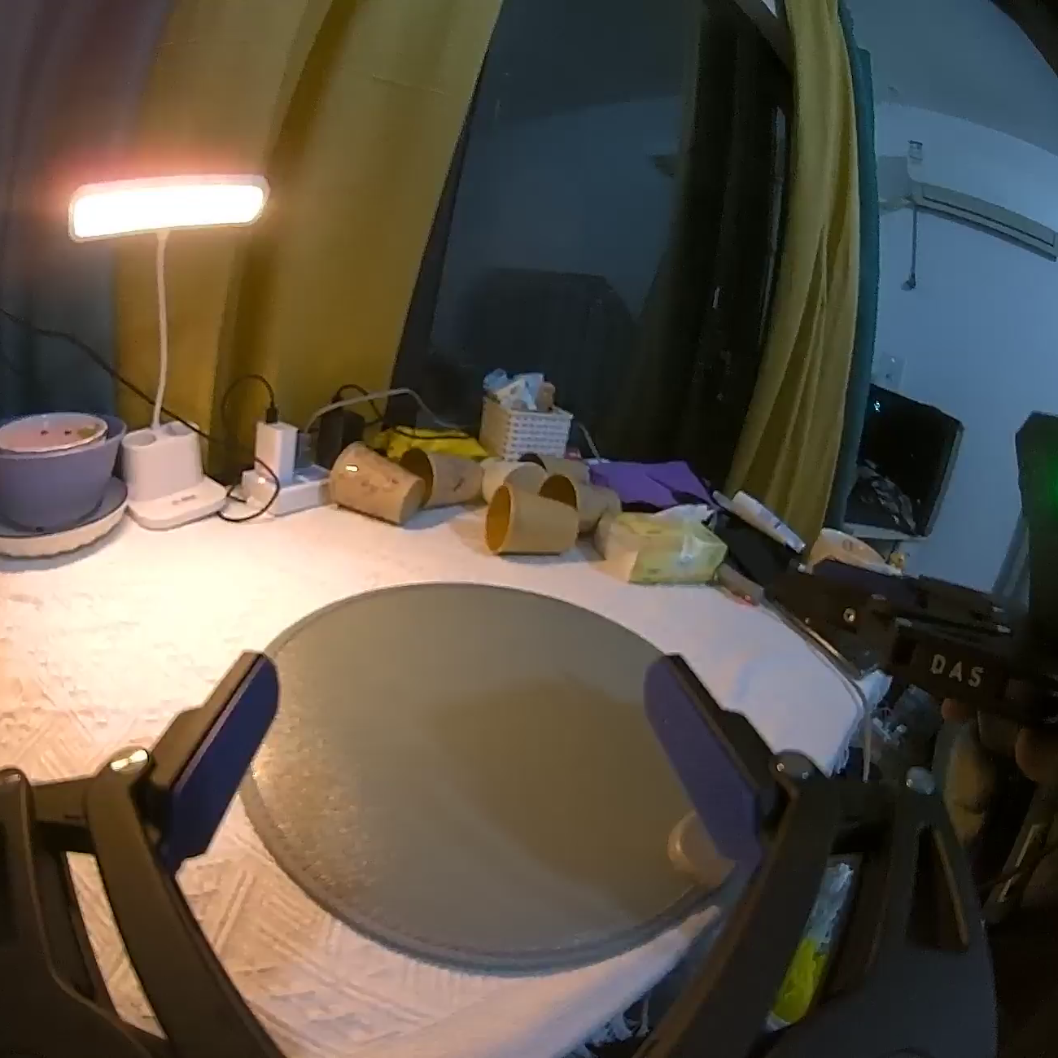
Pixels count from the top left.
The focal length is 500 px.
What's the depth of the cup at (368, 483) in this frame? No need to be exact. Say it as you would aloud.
Fifty-one centimetres.
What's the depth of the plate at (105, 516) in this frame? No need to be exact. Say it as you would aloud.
Thirty-six centimetres.
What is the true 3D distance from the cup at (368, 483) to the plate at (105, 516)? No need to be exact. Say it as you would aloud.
Twenty-seven centimetres.
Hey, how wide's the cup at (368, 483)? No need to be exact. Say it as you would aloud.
Six centimetres.
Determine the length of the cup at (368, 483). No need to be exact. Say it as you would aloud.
Ten centimetres.
